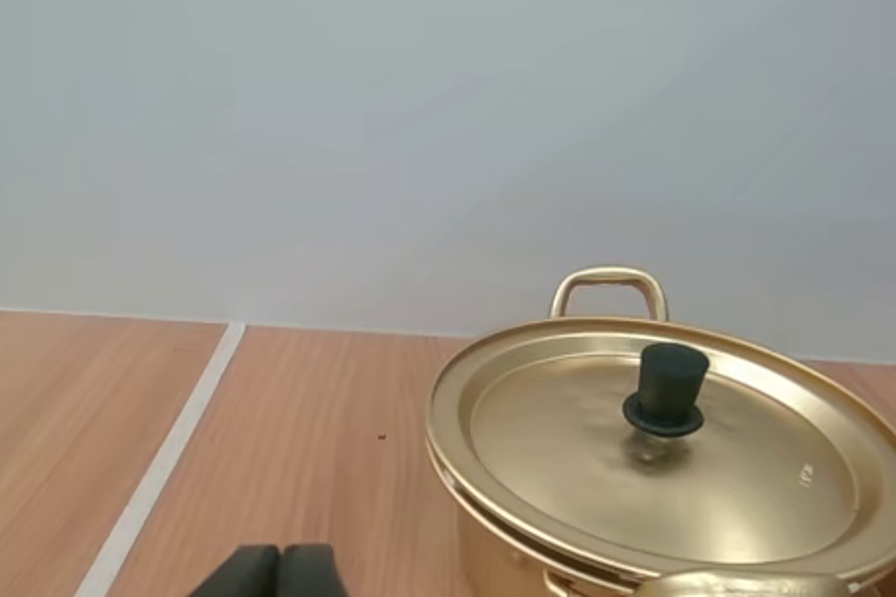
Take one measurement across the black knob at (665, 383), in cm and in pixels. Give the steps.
Actual size ≈ 3.3 cm
Edges: (660, 436), (670, 344)
Size in pixels = √((670 − 660)² + (436 − 344)²) = 93 px
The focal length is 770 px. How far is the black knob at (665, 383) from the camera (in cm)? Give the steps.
Distance = focal length × actual size / size in pixels = 770 × 3.3 / 93 = 27.3 cm
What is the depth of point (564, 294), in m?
0.371
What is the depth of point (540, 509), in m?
0.246
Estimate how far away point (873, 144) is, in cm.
41.1
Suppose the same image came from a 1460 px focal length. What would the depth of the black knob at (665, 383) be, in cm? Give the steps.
Distance = focal length × actual size / size in pixels = 1460 × 3.3 / 93 = 51.8 cm
